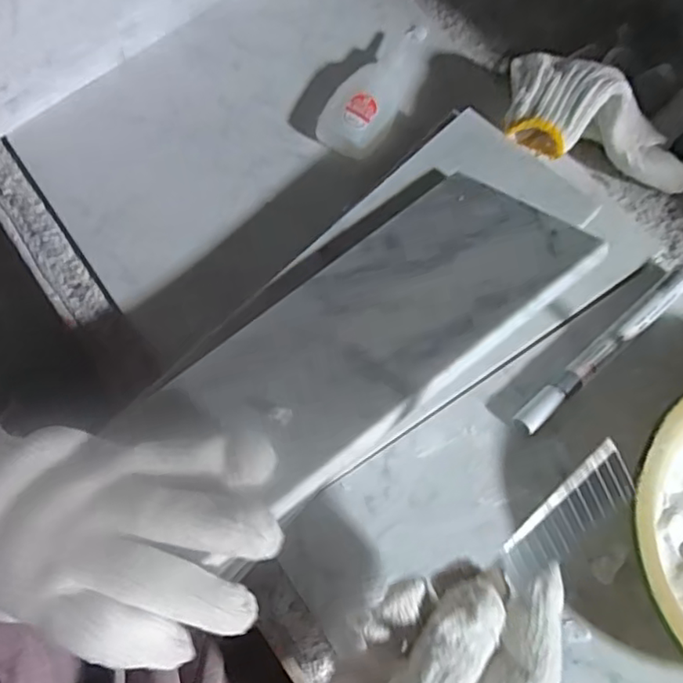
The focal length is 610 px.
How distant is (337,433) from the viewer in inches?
10.88

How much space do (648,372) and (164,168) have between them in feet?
1.122

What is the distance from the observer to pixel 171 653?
0.236m

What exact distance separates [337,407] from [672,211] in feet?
0.990

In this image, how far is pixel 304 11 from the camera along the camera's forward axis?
0.493m

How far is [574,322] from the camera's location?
15.90 inches

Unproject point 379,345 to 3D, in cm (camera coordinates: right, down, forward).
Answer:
(1.8, 0.3, 30.6)

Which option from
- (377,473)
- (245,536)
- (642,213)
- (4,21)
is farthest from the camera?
(642,213)

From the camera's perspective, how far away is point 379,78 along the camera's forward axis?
0.445 meters

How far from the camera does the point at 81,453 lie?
26.5 cm

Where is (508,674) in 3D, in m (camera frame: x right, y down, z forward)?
(0.069, 0.137, 0.244)

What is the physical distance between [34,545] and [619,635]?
302mm

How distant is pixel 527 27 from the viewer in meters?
0.510

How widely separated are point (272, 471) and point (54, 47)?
1.158 ft

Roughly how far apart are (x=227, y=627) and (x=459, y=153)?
0.306 meters

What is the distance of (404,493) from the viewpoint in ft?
1.146

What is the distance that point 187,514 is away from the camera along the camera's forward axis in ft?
0.800

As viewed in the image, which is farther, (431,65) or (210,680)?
(431,65)

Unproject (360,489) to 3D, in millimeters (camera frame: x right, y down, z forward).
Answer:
(11, 86, 348)

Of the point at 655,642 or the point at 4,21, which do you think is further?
the point at 4,21

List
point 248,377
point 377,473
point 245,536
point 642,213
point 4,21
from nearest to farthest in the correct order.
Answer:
1. point 245,536
2. point 248,377
3. point 377,473
4. point 4,21
5. point 642,213

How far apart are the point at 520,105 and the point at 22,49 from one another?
32.7 cm

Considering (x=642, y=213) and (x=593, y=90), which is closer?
(x=593, y=90)
